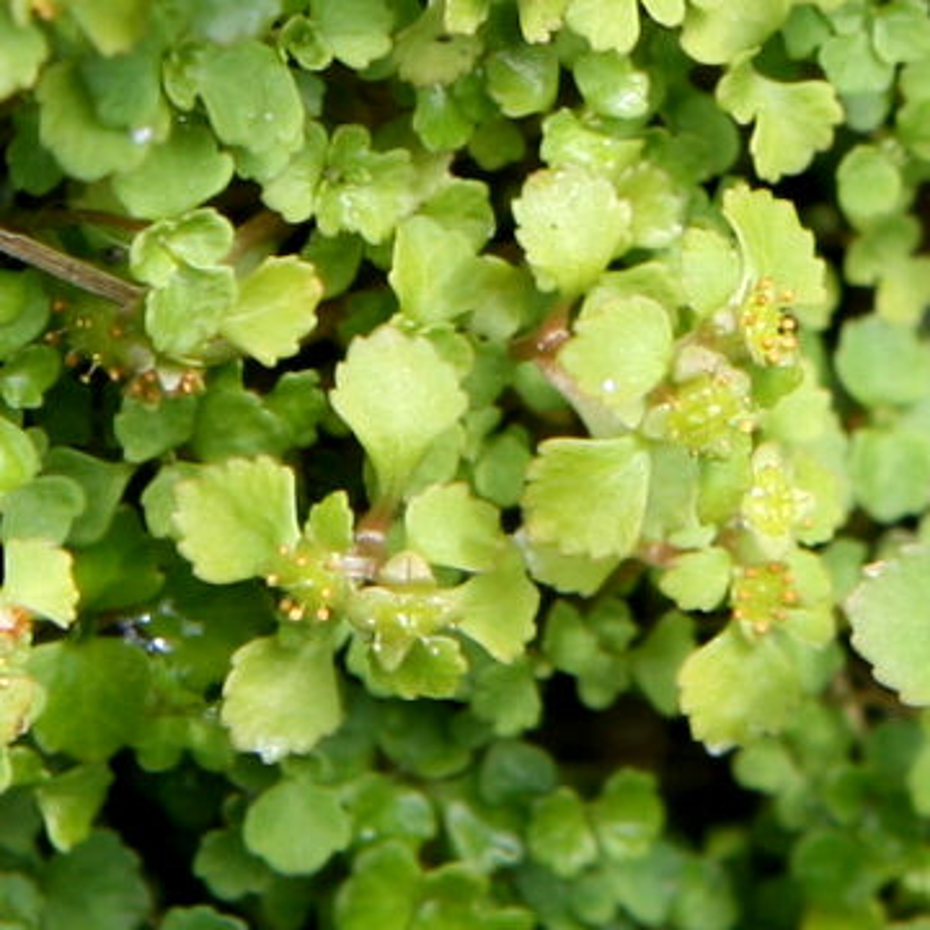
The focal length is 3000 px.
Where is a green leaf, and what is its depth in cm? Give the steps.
Location: (396, 401)
Endpoints: (388, 326), (401, 494)
Apparent size = sqrt((401 - 388)^2 + (494 - 326)^2) = 169 px
True size: about 1.0 cm
Distance = focal length * true size / apparent size = 3000 * 1.0 / 169 = 17.8 cm
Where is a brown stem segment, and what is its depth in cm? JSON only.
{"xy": [27, 249], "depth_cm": 17.7}
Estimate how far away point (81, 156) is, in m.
0.169
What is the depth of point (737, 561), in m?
0.188
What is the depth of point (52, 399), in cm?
18.7
